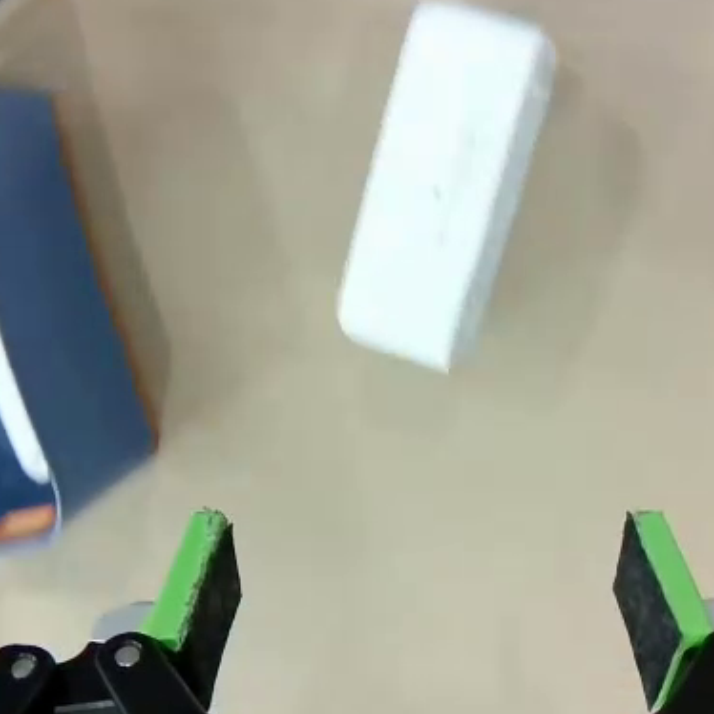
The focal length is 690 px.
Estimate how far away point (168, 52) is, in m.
0.354
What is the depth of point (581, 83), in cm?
28.5
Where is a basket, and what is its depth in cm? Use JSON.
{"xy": [60, 319], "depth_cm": 36.2}
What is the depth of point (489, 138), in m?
0.235
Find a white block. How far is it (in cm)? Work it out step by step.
Pixel: (449, 239)
Opposite edges: (397, 356), (492, 14)
Size in pixels = √((492 − 397)² + (356 − 14)²) = 355 px
Actual size ≈ 13.5 cm
Depth = focal length × actual size ÷ size in pixels = 690 × 13.5 ÷ 355 = 26.2 cm
